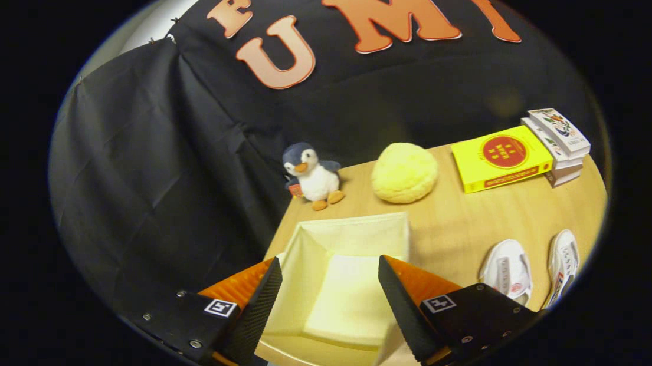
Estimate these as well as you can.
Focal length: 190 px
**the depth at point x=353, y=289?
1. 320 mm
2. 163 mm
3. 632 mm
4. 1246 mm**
1

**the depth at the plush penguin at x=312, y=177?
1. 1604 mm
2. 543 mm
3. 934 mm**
2

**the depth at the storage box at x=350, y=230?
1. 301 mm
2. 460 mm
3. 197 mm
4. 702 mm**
1

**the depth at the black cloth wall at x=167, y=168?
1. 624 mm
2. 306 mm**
1

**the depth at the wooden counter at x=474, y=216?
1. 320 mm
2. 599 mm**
1

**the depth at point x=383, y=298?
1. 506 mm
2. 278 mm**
2

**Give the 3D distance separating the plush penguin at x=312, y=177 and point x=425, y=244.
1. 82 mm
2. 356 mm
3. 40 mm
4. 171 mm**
2

